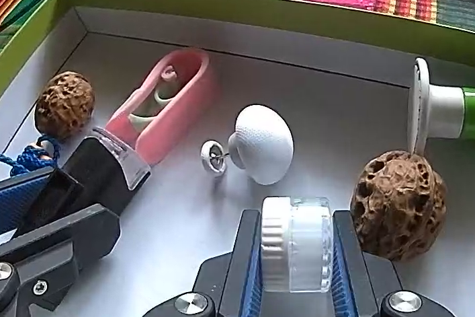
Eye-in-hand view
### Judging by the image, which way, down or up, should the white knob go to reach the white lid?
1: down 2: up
1: down

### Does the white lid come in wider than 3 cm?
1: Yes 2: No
2: No

